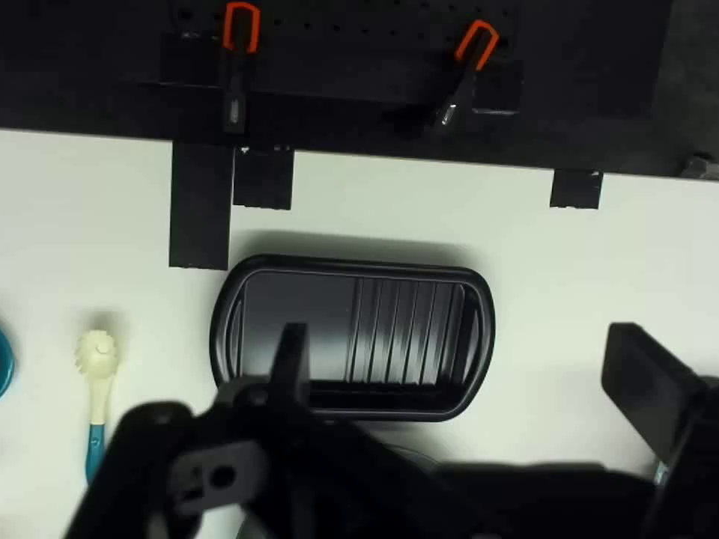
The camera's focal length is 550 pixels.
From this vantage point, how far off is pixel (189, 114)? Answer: Estimated at 1157 mm.
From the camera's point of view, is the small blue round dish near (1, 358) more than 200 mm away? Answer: Yes.
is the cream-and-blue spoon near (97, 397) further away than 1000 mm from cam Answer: No.
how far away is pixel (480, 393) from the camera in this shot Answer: 563 mm.
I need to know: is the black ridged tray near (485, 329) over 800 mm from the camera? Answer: No.
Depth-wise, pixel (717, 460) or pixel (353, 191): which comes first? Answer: I'd say pixel (717, 460).
